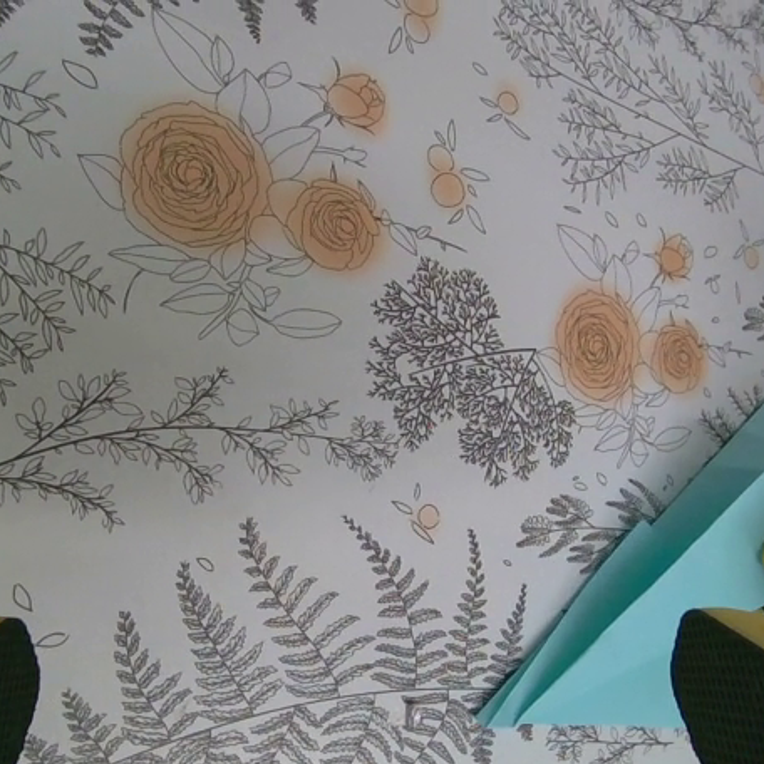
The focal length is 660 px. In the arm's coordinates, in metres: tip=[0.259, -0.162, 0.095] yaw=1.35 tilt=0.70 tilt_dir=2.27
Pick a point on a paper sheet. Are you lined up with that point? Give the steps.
Paper sheet: at (208, 305)
Going straight down, the gripper lands at: (204, 563)
Offset right in the picture ≈ 0.000 m
Offset up in the picture ≈ 0.067 m
Picture right, in the arm's axes = (cos(yaw), sin(yaw)) = (cos(1.35), sin(1.35)) = (0.219, 0.976)
Picture up, in the arm's axes = (-sin(yaw), cos(yaw)) = (-0.976, 0.219)
Move = offset right * picture right + offset up * picture up = 0.000 * (0.219, 0.976) + 0.067 * (-0.976, 0.219) = (-0.065, 0.015) m
Goal = tip + move = (0.259, -0.162) + (-0.065, 0.015) = (0.194, -0.147) m
Length of the move = sqrt((-0.065)^2 + 0.015^2) = 0.067 m
Lined up (within 0.02 m)? 0.067 >= 0.02, so no
